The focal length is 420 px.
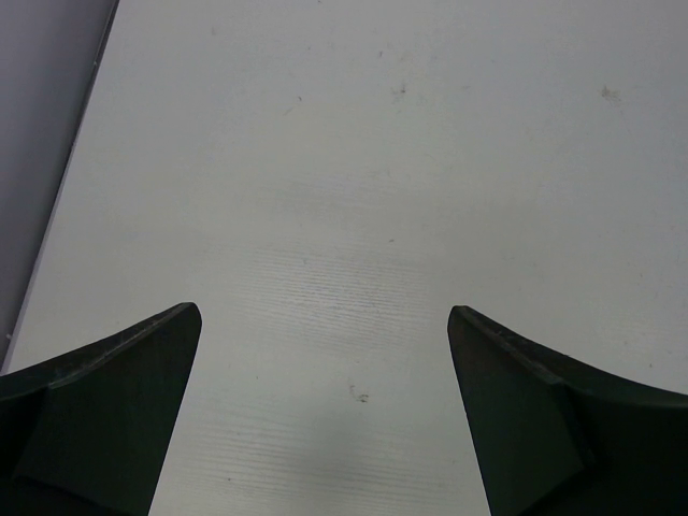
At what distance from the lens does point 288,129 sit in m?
0.374

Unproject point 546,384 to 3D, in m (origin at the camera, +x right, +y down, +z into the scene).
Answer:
(0.041, 0.023, 0.082)

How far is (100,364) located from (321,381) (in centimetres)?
25.2

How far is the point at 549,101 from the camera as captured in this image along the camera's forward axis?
381mm

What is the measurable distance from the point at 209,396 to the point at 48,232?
0.198m

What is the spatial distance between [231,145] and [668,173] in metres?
0.385

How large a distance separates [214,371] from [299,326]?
75mm

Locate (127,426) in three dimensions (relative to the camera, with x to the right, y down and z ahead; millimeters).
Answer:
(-50, 38, 98)

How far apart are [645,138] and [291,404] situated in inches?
15.19

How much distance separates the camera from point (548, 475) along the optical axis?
0.081 meters

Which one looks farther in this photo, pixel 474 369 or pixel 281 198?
pixel 281 198

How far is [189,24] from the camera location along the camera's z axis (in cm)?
39.8

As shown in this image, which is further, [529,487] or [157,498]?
[157,498]

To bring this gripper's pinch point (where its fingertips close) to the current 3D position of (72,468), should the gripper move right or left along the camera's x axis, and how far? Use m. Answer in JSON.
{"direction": "left", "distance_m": 0.044}

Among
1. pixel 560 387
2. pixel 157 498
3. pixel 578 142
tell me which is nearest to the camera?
pixel 560 387

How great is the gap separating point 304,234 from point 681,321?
0.315 m

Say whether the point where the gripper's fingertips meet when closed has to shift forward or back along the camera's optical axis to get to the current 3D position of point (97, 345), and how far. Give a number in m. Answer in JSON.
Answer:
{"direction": "back", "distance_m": 0.049}

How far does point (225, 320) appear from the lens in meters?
0.337

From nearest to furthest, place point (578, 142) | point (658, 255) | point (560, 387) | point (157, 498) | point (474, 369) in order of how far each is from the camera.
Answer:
point (560, 387)
point (474, 369)
point (157, 498)
point (658, 255)
point (578, 142)

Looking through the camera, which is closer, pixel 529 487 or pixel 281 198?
pixel 529 487

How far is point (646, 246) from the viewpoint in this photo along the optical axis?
1.150ft

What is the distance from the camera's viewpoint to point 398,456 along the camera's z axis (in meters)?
0.315

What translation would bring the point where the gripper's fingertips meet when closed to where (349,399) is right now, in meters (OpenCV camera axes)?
(0.014, 0.087, 0.175)

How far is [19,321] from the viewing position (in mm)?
346

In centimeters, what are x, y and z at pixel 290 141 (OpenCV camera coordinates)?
(-4.2, -10.9, 37.2)

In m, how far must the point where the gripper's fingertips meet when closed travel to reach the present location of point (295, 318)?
0.192

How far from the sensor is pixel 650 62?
390 millimetres
